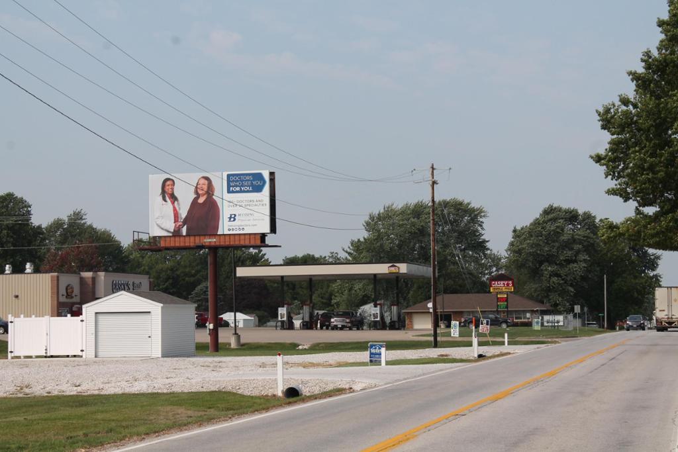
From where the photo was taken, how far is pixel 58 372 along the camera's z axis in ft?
110

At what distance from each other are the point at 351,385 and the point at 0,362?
24.0 meters

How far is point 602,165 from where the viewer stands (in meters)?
38.7

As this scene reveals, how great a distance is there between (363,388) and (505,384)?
3.81 metres

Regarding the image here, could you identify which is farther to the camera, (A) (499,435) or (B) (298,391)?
(B) (298,391)

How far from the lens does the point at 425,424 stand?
14727mm

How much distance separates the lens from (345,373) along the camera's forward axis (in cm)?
2886

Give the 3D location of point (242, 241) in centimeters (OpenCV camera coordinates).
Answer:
(-650, 103, 5781)

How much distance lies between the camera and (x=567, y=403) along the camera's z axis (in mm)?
17844

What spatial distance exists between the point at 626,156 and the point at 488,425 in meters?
26.7

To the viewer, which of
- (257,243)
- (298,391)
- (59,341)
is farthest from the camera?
(257,243)

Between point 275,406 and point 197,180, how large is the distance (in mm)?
41001

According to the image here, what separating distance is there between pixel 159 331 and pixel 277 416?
28.2 metres

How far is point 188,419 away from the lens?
17.3 metres

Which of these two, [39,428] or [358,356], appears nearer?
[39,428]

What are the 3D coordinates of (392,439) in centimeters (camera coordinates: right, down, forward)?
(81, 324, 1297)

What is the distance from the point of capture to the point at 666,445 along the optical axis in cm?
1227

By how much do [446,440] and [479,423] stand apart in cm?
206

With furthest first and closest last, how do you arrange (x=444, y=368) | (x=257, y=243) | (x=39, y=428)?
(x=257, y=243), (x=444, y=368), (x=39, y=428)

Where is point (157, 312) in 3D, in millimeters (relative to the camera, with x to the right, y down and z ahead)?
(-9388, 4480, 44250)

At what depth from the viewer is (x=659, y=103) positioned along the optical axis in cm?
3584

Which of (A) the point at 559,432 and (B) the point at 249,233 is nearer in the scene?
(A) the point at 559,432

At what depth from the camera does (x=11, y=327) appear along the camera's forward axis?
4562 cm
